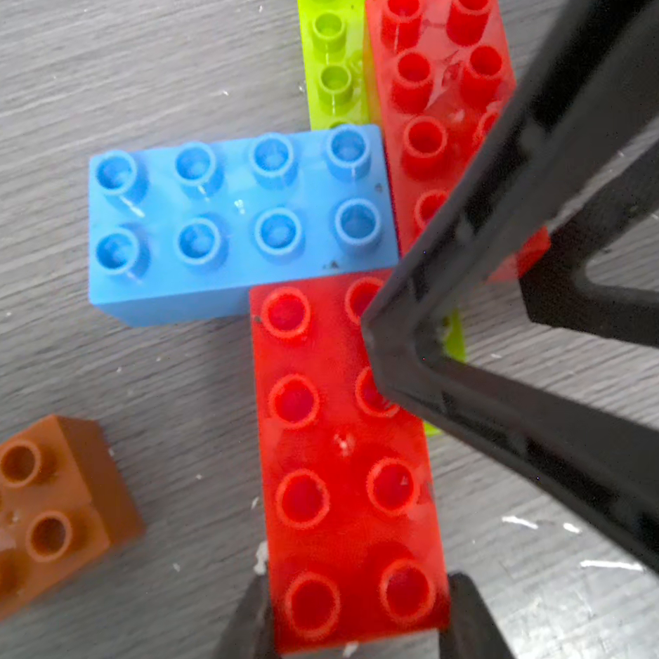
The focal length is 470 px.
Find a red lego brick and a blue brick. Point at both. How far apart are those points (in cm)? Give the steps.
Red lego brick: pixel (351, 520), depth ~ 8.3 cm
Blue brick: pixel (220, 218), depth ~ 9.8 cm
Gap in the image plane ~ 6.0 cm
Depth gap = 9.8 - 8.3 = 1.5 cm
Straight-line distance = sqrt(gap in the image plane**2 + depth gap**2) = sqrt(6.0**2 + 1.5**2) = 6.2 cm
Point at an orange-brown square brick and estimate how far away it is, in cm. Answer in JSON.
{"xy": [33, 511], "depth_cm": 10.1}
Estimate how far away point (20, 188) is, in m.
0.137
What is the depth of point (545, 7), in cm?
15.9
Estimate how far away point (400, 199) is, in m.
0.098
